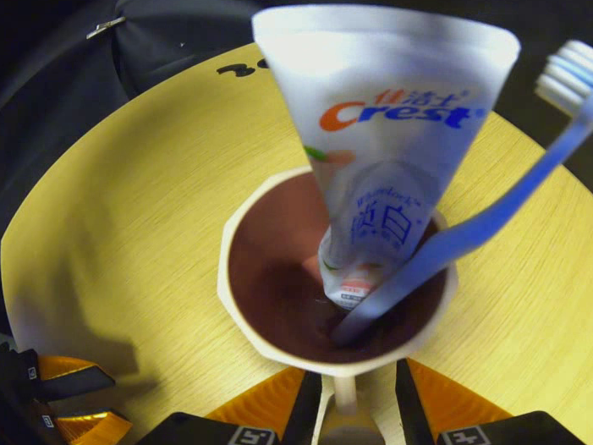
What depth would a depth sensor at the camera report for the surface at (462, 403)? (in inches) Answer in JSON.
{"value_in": 2.7}
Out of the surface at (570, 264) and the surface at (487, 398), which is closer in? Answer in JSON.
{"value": "surface at (487, 398)"}
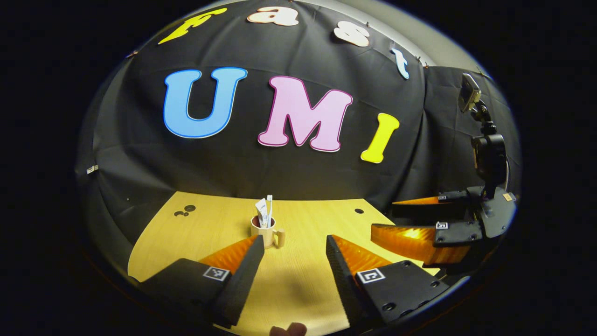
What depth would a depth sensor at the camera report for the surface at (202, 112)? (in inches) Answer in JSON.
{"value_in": 16.7}
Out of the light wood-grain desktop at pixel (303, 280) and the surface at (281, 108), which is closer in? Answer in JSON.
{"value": "light wood-grain desktop at pixel (303, 280)"}
